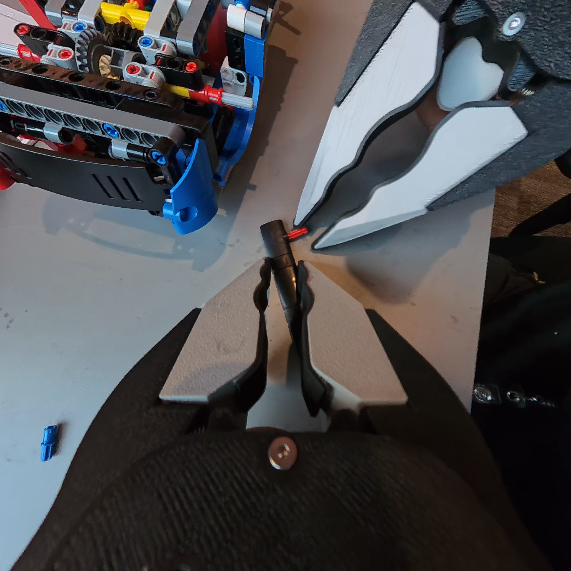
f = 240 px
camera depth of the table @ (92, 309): 145 mm
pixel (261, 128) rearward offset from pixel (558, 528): 70 mm
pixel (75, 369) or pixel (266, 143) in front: pixel (75, 369)
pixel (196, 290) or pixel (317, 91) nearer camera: pixel (196, 290)
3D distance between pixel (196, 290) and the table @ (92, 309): 62 mm
